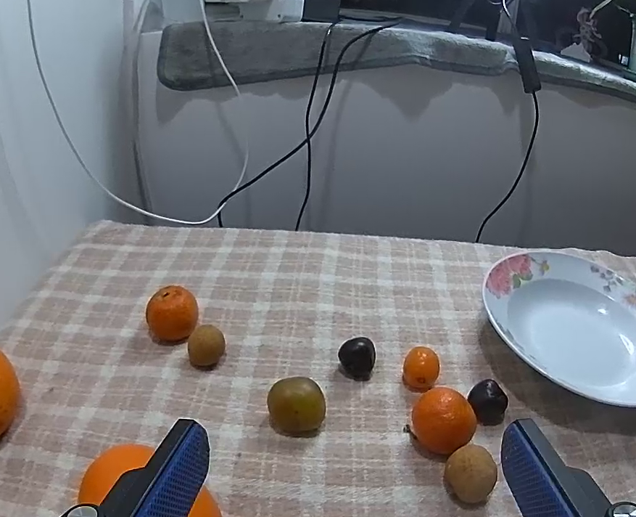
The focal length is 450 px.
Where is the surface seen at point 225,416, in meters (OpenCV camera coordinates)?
(-0.057, 0.093, 0.253)

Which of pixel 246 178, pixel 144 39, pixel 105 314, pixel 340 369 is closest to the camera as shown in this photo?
pixel 340 369

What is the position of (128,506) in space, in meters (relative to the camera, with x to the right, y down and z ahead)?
(-0.039, 0.048, 0.074)

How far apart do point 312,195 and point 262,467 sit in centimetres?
42.5

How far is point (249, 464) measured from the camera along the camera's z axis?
22.2cm

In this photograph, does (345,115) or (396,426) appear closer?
(396,426)

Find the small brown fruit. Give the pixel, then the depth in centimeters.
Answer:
(470,473), 19.5 centimeters

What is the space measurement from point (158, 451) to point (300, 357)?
0.676 ft

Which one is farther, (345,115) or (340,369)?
(345,115)

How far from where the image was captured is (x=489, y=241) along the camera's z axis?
614mm

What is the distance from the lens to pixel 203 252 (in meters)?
0.405

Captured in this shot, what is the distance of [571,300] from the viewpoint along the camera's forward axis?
344 millimetres

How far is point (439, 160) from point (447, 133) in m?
0.038

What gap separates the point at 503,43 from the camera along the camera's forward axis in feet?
1.558

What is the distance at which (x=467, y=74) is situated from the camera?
0.492 meters

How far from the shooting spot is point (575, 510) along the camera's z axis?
65 millimetres

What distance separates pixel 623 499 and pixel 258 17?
0.596 metres

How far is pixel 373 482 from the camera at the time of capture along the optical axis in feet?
0.704
